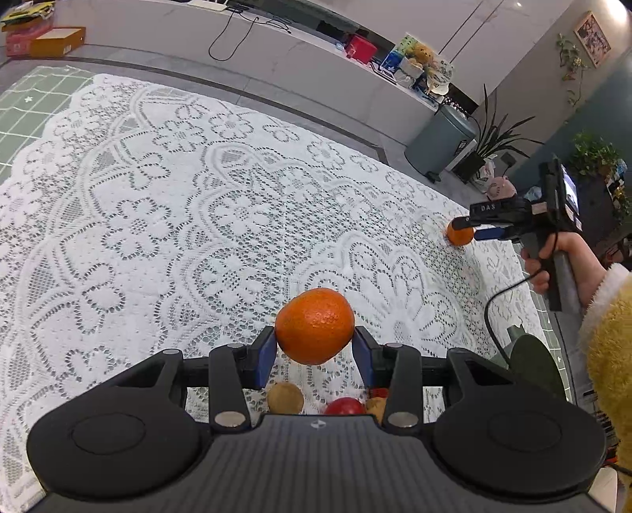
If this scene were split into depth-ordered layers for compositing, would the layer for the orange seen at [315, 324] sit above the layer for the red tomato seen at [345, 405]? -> yes
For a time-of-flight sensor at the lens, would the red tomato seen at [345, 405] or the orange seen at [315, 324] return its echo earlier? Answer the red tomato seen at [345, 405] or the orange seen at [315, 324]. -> the orange
